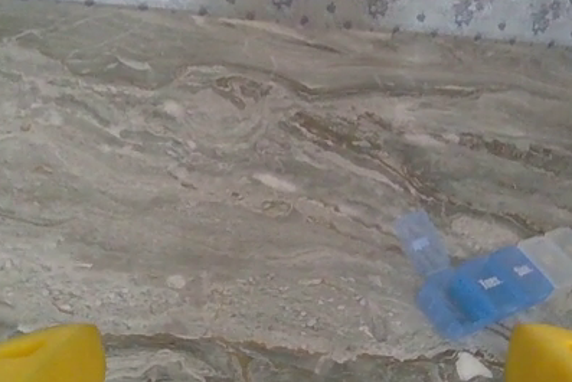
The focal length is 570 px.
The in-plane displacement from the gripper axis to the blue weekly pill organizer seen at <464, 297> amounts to 98 millimeters to the right and 161 millimeters down.
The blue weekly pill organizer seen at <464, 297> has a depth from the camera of 343 millimeters.
